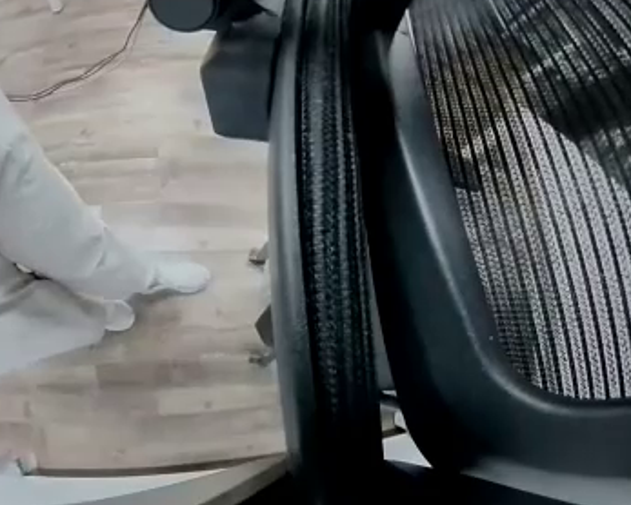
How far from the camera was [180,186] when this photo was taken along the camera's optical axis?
99.5cm

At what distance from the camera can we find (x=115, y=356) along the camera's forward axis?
30.39 inches

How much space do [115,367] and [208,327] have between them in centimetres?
35.1

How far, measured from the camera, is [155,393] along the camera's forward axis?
0.769 meters

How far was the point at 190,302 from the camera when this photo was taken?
89.1 cm

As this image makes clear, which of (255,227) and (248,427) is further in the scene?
(255,227)

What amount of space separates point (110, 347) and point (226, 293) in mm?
444

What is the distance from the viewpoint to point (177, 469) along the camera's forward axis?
693 mm

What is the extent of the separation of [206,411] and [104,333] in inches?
17.35

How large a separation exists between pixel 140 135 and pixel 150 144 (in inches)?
2.55

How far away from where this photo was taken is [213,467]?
0.717m

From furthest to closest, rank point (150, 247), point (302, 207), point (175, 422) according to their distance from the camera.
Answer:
point (150, 247)
point (175, 422)
point (302, 207)

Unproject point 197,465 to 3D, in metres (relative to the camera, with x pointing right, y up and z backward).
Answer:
(-0.425, -0.695, -0.713)

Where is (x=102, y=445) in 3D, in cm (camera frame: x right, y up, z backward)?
(-75.4, -60.3, -65.9)

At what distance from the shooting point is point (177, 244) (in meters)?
0.933

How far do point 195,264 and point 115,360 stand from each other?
0.428 meters

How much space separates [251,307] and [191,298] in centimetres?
20.9

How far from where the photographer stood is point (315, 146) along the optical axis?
0.266 ft

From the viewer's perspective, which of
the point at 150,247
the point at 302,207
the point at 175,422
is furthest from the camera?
the point at 150,247

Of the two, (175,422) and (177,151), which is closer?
(175,422)

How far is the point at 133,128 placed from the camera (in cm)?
101.4

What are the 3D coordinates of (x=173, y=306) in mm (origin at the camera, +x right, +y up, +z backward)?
(-483, -163, -873)

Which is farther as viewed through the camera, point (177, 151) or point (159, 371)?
point (177, 151)
